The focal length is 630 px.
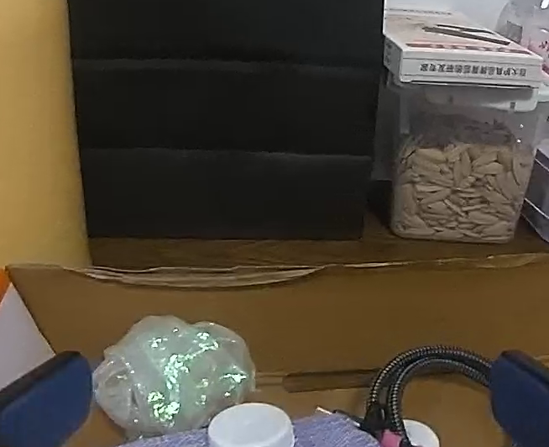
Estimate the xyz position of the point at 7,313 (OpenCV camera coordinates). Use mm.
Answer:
(-117, 40, 255)

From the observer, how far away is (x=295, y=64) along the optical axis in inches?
15.75

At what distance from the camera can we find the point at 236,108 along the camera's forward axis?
412 millimetres

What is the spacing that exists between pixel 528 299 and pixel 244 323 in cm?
14.4

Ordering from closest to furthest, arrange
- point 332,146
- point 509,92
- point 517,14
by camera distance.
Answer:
1. point 509,92
2. point 332,146
3. point 517,14

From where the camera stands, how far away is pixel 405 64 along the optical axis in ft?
1.170

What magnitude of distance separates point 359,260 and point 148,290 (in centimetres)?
19.1

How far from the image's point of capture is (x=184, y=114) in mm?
414

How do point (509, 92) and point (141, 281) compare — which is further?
point (509, 92)

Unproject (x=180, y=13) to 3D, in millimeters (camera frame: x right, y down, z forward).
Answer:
(-62, -136, 389)

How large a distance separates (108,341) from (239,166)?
0.575 ft

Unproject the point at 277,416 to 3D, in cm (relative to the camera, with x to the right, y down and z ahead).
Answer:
(0.1, 6.7, 21.3)

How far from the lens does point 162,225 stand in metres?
0.446

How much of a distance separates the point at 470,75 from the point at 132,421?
0.904ft

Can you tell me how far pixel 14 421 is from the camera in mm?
105

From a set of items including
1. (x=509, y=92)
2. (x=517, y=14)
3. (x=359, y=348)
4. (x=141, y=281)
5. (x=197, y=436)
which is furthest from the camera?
(x=517, y=14)

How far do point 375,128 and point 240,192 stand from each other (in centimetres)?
10.3

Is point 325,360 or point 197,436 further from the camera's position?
point 325,360

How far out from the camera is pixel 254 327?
0.293 metres

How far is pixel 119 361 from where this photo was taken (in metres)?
0.239

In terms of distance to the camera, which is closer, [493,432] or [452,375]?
[493,432]

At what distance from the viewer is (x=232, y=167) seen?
0.427 meters

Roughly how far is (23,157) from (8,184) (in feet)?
0.051
